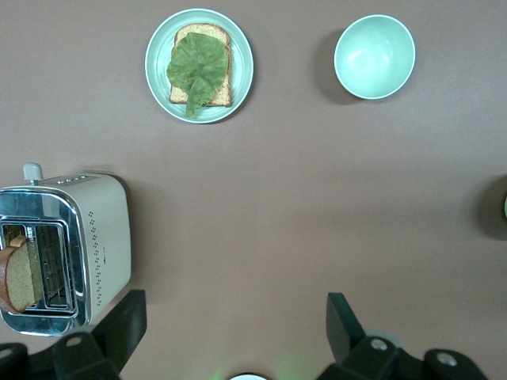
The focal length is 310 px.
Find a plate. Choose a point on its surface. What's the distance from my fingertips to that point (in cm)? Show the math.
Where the fingertips would meet: pixel (236, 309), depth ≈ 16.4 cm
Plate: pixel (161, 45), depth ≈ 55.8 cm
Forward = object depth - fingertip depth = 55.8 - 16.4 = 39.4 cm
Right of the fingertips ≈ -16.3 cm
Down from the fingertips ≈ -33.3 cm
Straight-line distance = √(forward² + right² + down²) = √(39.4² + (-16.3)² + (-33.3)²) = 54.1 cm
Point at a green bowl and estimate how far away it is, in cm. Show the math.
Position in the image: (375, 49)
Edge pixels: (334, 56), (414, 56)
Size in the image = 414 - 334 = 80 px
Physical size ≈ 13.3 cm
Depth = focal length × physical size / size in the image = 310 × 13.3 / 80 = 51.5 cm
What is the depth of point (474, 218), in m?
0.614
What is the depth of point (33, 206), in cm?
45.0
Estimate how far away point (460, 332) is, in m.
0.663
